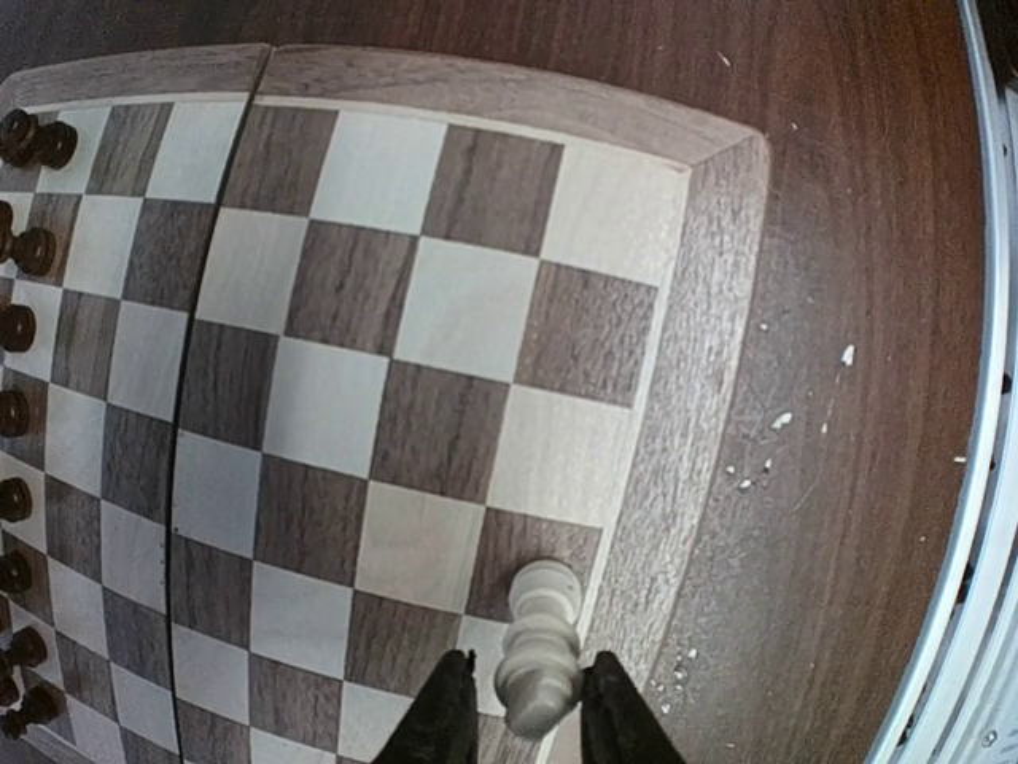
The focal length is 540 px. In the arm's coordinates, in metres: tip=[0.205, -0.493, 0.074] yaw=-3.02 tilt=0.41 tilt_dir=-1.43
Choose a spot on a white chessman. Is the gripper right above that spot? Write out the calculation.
White chessman: pixel (541, 639)
Going straight down, the gripper lands at: (528, 674)
Gap right in the image ~ 0.002 m
Gap up in the image ~ 0.008 m
Image right, in the arm's axes = (cos(yaw), sin(yaw)) = (cos(-3.02), sin(-3.02)) = (-0.993, -0.121)
Image up, in the arm's axes = (-sin(yaw), cos(yaw)) = (0.121, -0.993)
Move = gap right * image right + gap up * image up = 0.002 * (-0.993, -0.121) + 0.008 * (0.121, -0.993) = (-0.001, -0.008) m
Target = tip + move = (0.205, -0.493) + (-0.001, -0.008) = (0.204, -0.501) m
Length of the move = sqrt((-0.001)**2 + (-0.008)**2) = 0.008 m
Lined up (within 0.02 m)? 0.008 < 0.02, so yes
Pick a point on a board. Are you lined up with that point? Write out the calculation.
Board: pixel (700, 400)
Going straight down, the gripper lands at: (528, 674)
Gap right in the image ~ 0.042 m
Gap up in the image ~ 0.051 m
Image right, in the arm's axes = (cos(yaw), sin(yaw)) = (cos(-3.02), sin(-3.02)) = (-0.993, -0.121)
Image up, in the arm's axes = (-sin(yaw), cos(yaw)) = (0.121, -0.993)
Move = gap right * image right + gap up * image up = 0.042 * (-0.993, -0.121) + 0.051 * (0.121, -0.993) = (-0.036, -0.056) m
Target = tip + move = (0.205, -0.493) + (-0.036, -0.056) = (0.169, -0.549) m
Length of the move = sqrt((-0.036)**2 + (-0.056)**2) = 0.067 m
Lined up (within 0.02 m)? 0.067 >= 0.02, so no
